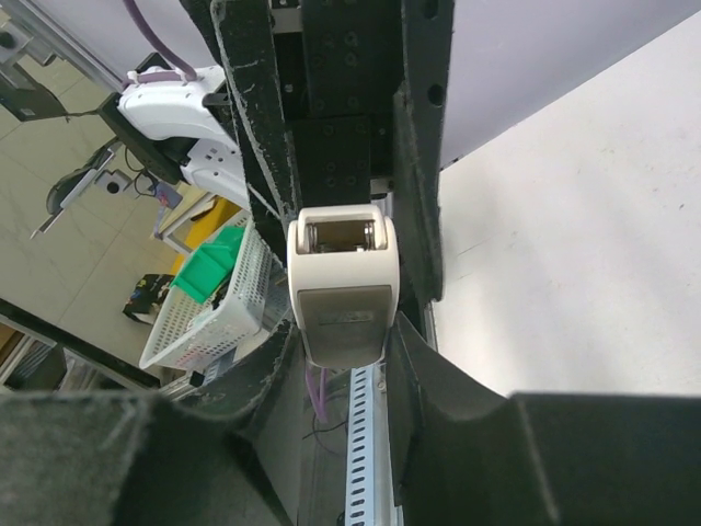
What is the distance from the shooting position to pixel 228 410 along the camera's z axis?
6.4cm

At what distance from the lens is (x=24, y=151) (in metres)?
2.35

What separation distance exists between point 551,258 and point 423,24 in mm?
367

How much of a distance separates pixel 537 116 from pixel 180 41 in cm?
55.6

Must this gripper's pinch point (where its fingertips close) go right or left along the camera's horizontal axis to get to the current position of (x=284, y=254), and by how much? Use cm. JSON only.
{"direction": "left", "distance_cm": 2.9}

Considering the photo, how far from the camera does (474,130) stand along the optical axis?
0.76 meters

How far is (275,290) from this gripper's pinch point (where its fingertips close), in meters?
0.74

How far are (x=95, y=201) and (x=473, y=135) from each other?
2.71 meters

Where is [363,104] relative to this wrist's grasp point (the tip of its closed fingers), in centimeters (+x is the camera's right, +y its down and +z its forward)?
(0.6, -8.3, 2.3)

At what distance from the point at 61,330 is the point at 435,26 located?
2.65 metres

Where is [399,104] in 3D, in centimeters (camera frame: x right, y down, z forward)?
(1.8, -6.3, 16.6)

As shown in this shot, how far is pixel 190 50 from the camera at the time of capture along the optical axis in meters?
0.66

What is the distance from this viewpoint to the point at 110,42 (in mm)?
654

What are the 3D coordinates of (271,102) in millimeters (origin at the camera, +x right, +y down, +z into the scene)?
(-30, -61, 158)

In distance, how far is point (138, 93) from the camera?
0.42 m

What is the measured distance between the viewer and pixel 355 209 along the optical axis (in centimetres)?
11.3

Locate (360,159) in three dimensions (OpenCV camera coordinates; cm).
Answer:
(0.4, -4.5, 18.1)

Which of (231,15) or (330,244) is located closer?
(330,244)

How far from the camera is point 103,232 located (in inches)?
105.77

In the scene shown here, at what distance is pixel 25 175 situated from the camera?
91.05 inches

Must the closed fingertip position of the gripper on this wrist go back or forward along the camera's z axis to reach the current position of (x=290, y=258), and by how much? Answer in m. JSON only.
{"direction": "back", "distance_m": 0.044}

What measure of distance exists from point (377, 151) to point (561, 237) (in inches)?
14.09

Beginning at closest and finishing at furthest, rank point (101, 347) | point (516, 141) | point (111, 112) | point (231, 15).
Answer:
point (231, 15)
point (111, 112)
point (516, 141)
point (101, 347)

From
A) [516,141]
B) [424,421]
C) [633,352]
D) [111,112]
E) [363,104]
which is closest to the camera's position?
[424,421]

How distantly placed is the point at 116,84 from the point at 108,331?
216.8 cm

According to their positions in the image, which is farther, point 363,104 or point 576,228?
point 576,228

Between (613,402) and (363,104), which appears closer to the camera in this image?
(613,402)
